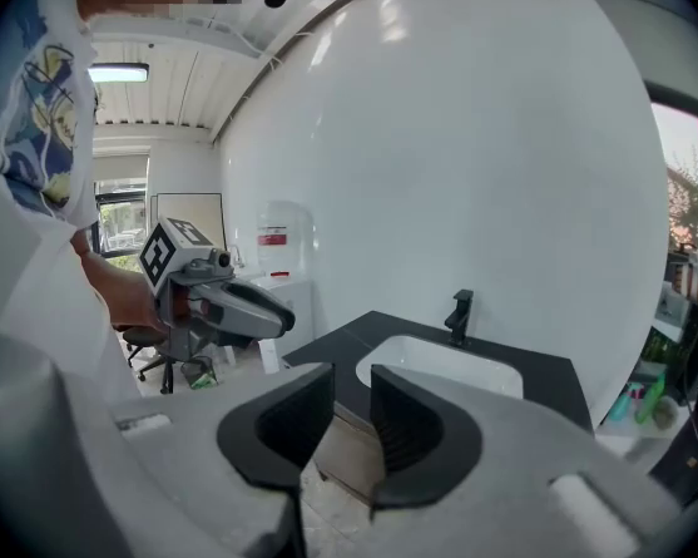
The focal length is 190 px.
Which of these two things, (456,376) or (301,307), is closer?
(456,376)

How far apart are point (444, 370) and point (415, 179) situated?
678mm

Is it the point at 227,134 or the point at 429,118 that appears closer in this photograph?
the point at 429,118

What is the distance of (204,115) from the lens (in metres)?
1.68

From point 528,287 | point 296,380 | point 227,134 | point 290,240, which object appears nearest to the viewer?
point 296,380

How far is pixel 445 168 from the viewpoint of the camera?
547mm

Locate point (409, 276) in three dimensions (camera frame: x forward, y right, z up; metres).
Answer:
(0.729, 0.238, 0.009)

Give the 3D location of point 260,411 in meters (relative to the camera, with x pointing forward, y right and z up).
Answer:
(0.058, -0.032, -0.049)

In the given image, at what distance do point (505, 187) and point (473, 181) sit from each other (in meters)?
0.11

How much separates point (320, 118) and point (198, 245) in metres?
1.08

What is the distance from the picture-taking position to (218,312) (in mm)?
165

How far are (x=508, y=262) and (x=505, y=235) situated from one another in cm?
8.7

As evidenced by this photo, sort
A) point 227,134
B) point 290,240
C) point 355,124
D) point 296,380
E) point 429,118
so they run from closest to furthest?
1. point 296,380
2. point 429,118
3. point 355,124
4. point 290,240
5. point 227,134

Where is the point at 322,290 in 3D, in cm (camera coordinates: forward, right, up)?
(109.5, -15.3, -6.7)

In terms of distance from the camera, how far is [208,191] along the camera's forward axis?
224.1cm

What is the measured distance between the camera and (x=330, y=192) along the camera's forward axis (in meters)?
0.91

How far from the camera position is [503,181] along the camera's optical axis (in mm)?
442

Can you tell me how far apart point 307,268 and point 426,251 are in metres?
0.71

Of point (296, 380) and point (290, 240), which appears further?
point (290, 240)

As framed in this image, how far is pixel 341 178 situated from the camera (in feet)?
2.76

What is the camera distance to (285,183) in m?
1.15

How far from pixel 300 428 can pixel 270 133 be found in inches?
68.90

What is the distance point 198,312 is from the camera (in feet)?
0.55
